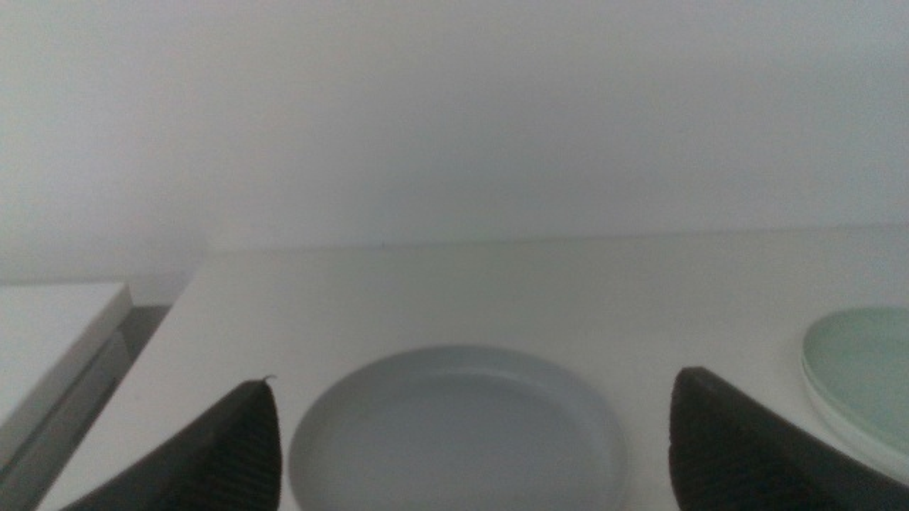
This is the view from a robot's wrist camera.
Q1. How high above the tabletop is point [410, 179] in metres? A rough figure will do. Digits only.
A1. 0.07

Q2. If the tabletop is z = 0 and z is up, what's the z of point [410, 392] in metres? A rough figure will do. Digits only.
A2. 0.00

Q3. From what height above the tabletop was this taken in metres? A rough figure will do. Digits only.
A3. 0.28

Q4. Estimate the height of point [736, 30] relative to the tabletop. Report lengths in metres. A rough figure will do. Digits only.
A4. 0.20

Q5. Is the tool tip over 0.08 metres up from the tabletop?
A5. yes

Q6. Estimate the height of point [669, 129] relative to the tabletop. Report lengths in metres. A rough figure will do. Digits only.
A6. 0.11

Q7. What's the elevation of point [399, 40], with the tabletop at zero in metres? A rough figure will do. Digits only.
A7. 0.20

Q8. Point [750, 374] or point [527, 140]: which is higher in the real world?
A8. point [527, 140]

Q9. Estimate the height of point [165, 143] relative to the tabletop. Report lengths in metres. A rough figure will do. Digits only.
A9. 0.12

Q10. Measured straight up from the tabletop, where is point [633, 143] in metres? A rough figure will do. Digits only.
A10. 0.10

